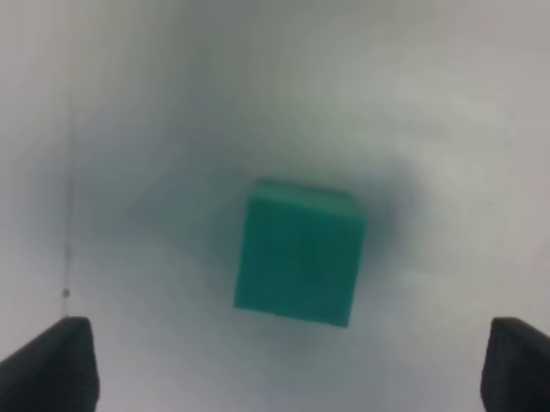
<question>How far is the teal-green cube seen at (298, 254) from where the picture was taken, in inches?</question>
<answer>7.3 inches</answer>
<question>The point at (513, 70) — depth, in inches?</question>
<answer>7.6 inches</answer>
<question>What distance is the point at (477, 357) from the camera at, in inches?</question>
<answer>8.7 inches</answer>
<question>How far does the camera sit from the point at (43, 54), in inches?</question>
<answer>8.0 inches</answer>
